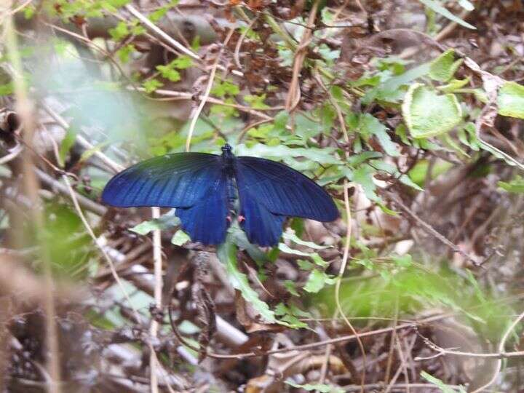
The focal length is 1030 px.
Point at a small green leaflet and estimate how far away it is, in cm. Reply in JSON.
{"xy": [242, 280], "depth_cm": 48.5}
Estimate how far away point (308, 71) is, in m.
0.552
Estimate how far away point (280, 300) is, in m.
0.523
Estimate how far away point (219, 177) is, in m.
0.496
